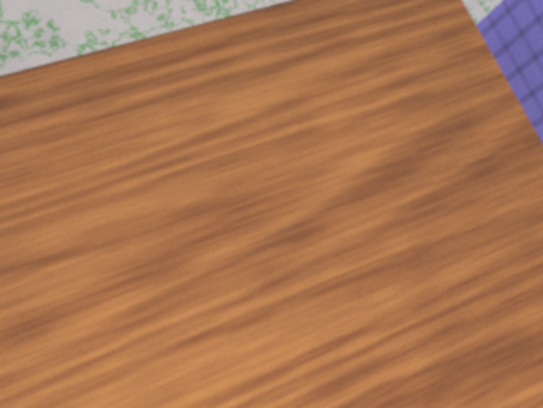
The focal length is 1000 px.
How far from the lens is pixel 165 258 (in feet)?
1.50

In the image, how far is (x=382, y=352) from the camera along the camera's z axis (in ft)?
1.58

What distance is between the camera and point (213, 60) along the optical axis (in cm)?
50.7

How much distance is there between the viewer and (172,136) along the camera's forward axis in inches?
19.00

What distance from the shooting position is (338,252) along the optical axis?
0.49m

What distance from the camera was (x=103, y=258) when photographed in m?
0.45

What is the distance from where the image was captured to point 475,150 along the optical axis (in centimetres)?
54.9
